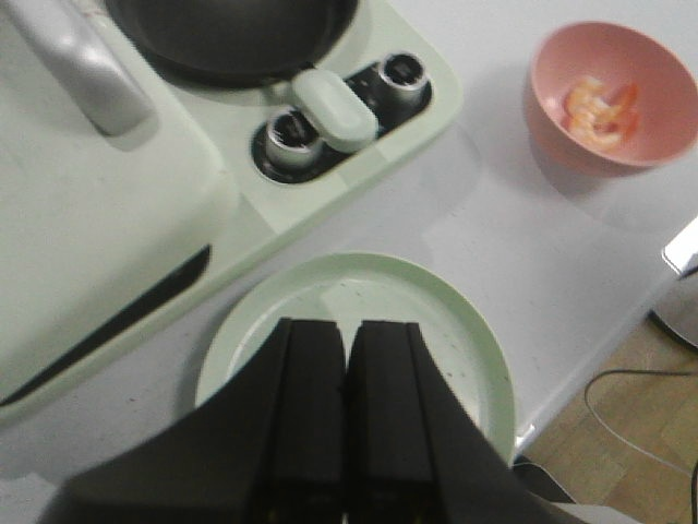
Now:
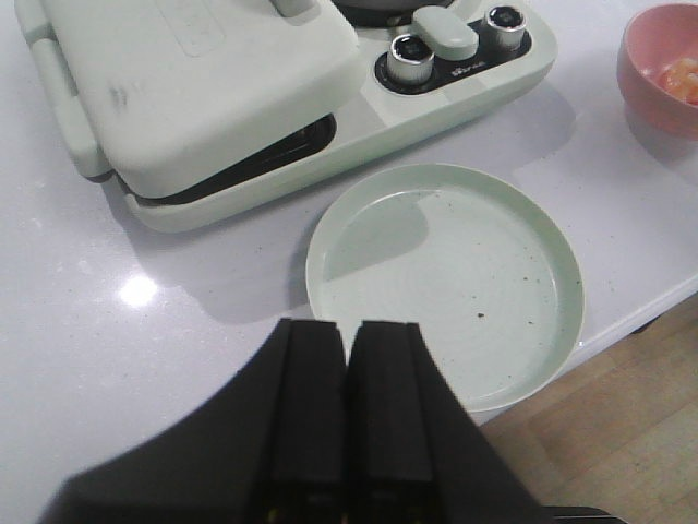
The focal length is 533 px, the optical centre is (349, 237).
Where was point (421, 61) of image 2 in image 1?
[309, 147]
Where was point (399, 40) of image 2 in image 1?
[279, 120]
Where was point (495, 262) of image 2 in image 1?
hidden
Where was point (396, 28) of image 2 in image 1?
[272, 87]
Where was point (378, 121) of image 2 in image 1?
[264, 226]
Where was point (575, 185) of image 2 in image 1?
[488, 243]
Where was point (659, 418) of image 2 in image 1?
hidden
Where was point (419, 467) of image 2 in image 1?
on the gripper
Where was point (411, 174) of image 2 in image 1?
[312, 267]
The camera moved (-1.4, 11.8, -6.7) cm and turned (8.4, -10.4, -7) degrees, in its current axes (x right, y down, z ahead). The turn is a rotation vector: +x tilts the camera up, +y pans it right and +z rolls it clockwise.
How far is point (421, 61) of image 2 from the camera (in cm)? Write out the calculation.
In image 1: (309, 147)
Lens distortion: small
Without the rotation = (309, 147) rotated by (-8.4, 10.4, 7) degrees = (412, 228)
Disparity in y = 228 - 61 = 167 px
Pixels from centre = 228 - 237 = -9 px
Depth = (focal length · move down - pixels from centre · move ahead) / disparity = (533 · 11.8 - (-9) · (-6.7)) / 167 = (6289.4 - 60.3) / 167 = 6229.1 / 167 = 37.3 cm
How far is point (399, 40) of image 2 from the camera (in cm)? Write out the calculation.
In image 1: (279, 120)
Lens distortion: small
Without the rotation = (279, 120) rotated by (-8.4, 10.4, 7) degrees = (386, 199)
Disparity in y = 199 - 40 = 159 px
Pixels from centre = 199 - 237 = -38 px
Depth = (focal length · move down - pixels from centre · move ahead) / disparity = (533 · 11.8 - (-38) · (-6.7)) / 159 = (6289.4 - 254.6) / 159 = 6034.8 / 159 = 38.0 cm
